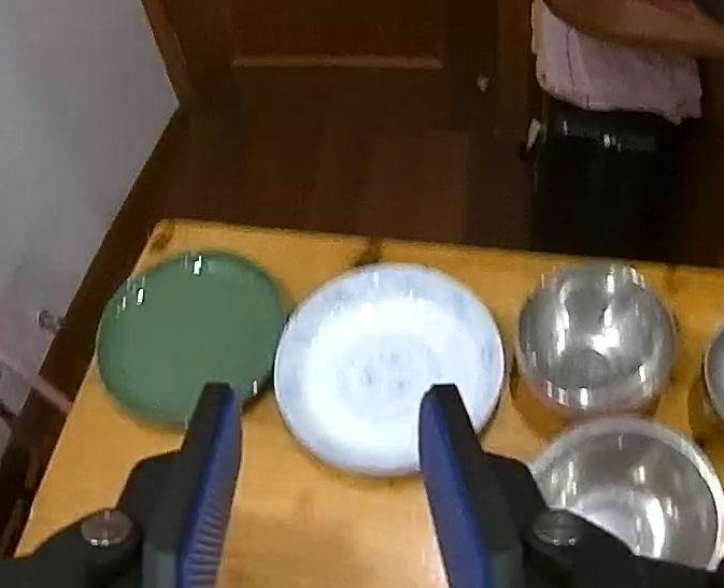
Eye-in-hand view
the table at pixel x=359, y=577 distance from lens (cm): 44.4
the surface at x=394, y=209 distance from lens (cm): 152.7
the surface at x=138, y=525 distance from lens (cm): 8.1
the surface at x=557, y=187 distance from lens (cm): 115.3
the surface at x=360, y=70 distance from lens (cm): 154.8
the surface at x=20, y=126 distance from lens (cm): 112.8
the surface at x=80, y=16 z-depth (cm): 123.8
the surface at x=67, y=316 camera distance (cm): 135.1
